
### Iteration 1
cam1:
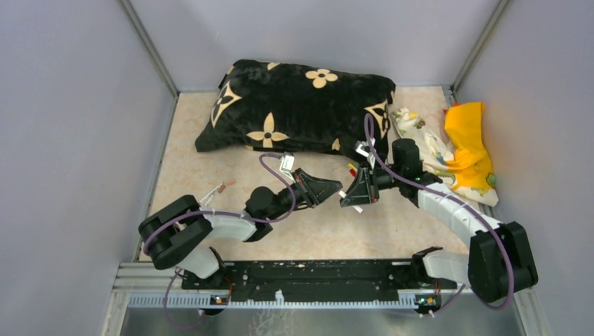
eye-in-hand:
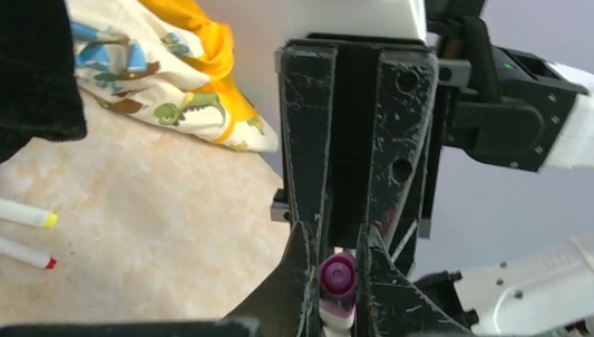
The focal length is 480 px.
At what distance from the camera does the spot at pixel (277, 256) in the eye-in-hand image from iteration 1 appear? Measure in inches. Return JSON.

{"answer_in": 21.2}

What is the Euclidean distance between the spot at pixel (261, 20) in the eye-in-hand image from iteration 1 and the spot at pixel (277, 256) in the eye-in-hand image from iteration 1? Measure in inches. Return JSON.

{"answer_in": 13.4}


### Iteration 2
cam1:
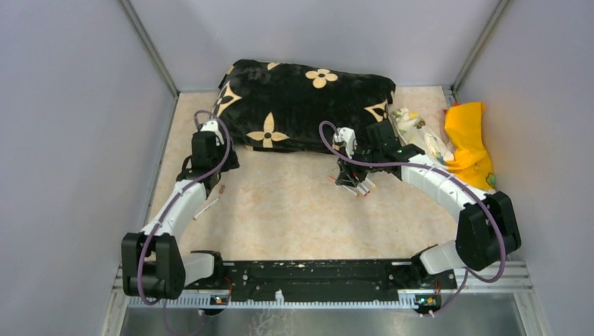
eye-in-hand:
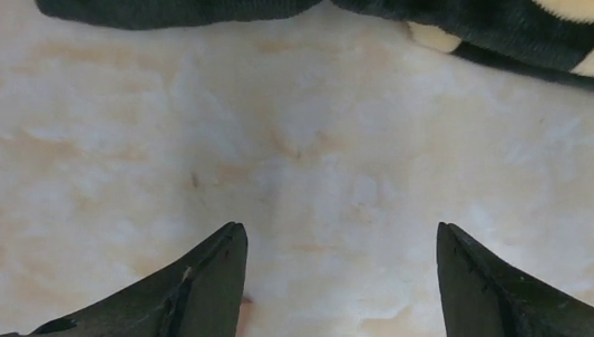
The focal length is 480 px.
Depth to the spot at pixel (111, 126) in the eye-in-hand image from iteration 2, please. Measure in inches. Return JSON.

{"answer_in": 10.2}

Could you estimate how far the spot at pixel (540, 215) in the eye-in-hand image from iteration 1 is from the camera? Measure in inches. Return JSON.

{"answer_in": 26.6}

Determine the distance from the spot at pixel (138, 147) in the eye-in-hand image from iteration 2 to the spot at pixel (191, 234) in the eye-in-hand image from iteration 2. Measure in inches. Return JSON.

{"answer_in": 2.1}

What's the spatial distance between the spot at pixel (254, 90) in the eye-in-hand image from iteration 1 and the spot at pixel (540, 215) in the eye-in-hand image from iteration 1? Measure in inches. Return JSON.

{"answer_in": 18.1}

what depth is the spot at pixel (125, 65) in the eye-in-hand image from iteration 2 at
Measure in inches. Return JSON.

{"answer_in": 10.2}

